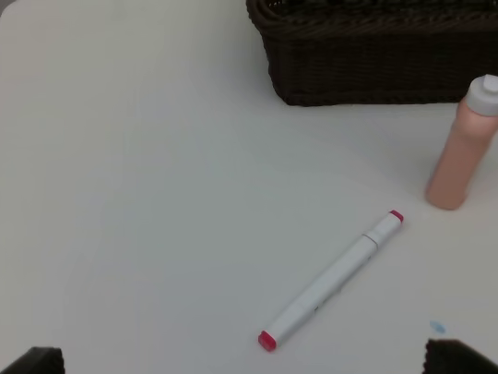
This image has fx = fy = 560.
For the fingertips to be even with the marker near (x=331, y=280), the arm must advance 24 centimeters.
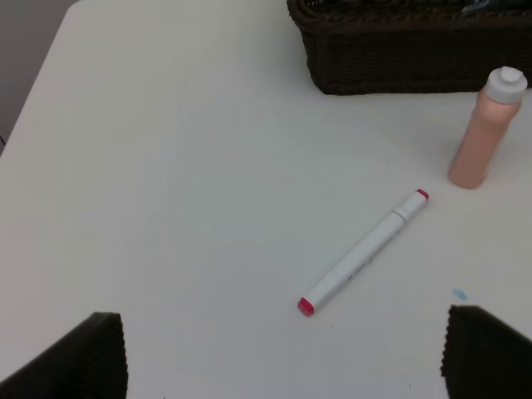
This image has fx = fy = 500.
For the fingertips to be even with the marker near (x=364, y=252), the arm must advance 24 centimeters.
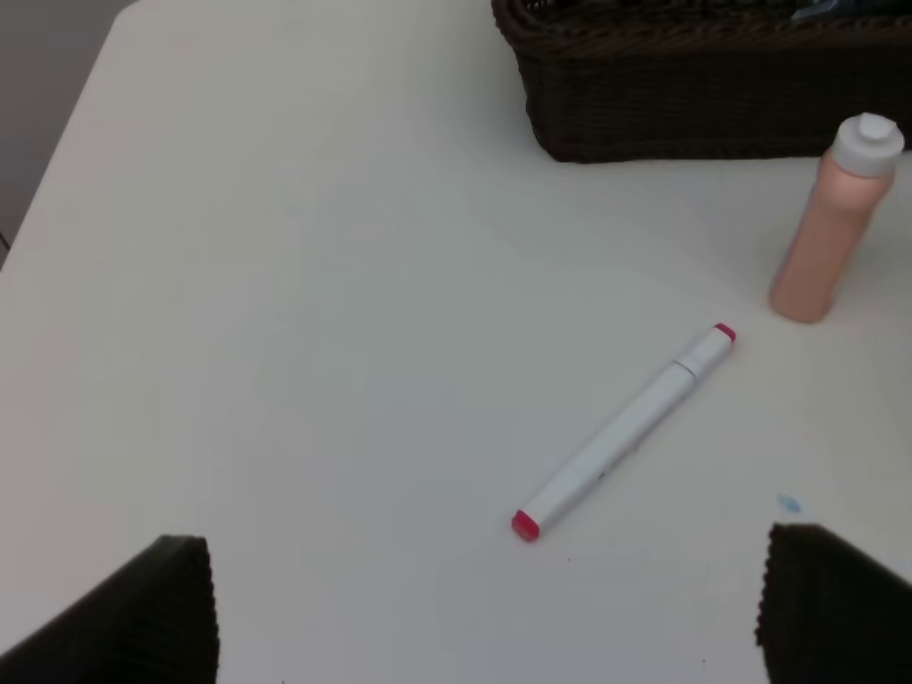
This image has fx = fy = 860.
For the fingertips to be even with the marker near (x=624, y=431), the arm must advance 24 centimeters.
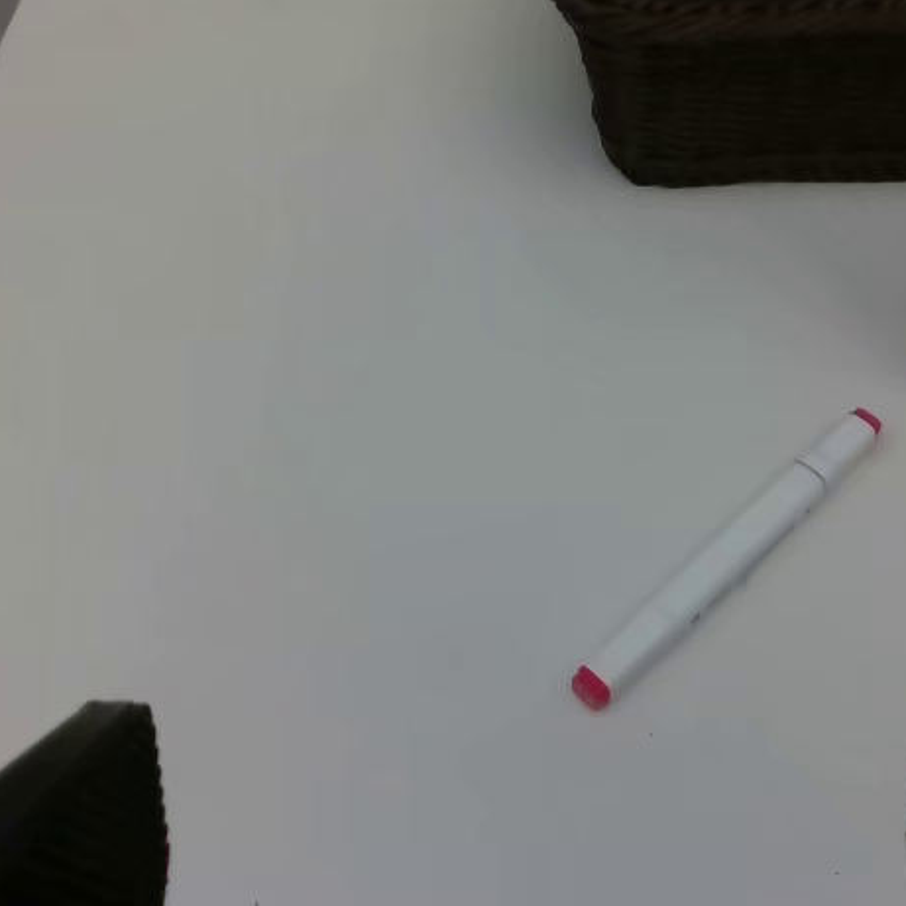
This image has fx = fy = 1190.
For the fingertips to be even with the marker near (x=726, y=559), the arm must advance 24 centimeters.
